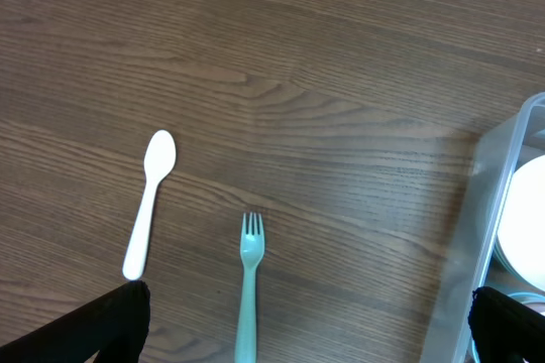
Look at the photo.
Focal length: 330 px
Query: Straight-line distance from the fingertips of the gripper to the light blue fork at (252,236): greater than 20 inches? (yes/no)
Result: no
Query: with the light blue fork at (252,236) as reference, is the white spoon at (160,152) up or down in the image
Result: up
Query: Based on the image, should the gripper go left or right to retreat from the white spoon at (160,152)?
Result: right
